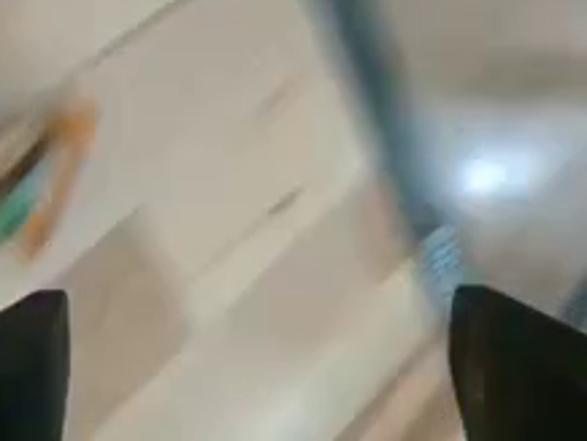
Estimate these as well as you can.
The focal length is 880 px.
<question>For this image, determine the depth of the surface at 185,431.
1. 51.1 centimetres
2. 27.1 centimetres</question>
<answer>2</answer>
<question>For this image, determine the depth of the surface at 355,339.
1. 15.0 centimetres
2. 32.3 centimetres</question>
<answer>2</answer>
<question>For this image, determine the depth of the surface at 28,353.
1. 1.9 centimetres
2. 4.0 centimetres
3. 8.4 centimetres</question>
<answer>3</answer>
